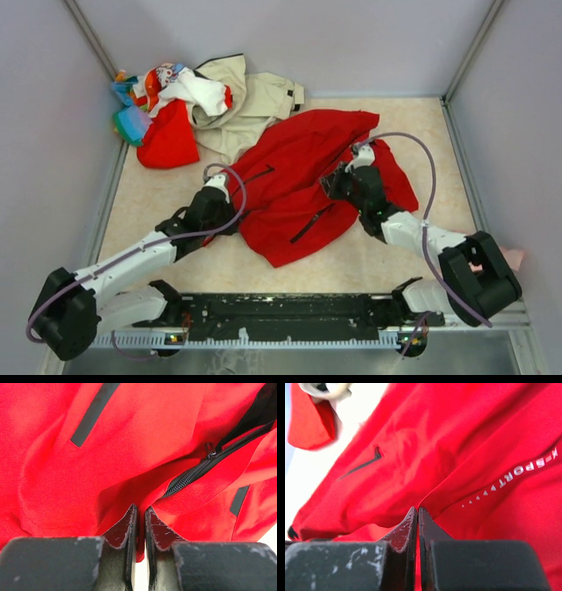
camera to point x=31, y=443 distance pls 14.8 centimeters
how far is it the slider at x=210, y=449 to point x=136, y=495 9.0 centimeters
Estimate how far from the lens the slider at x=210, y=449 is. 17.4 centimeters
For the log: distance between point x=55, y=453 and point x=31, y=531? 8.4 centimeters
How far is point x=120, y=411 from point x=10, y=473? 11.2 centimeters
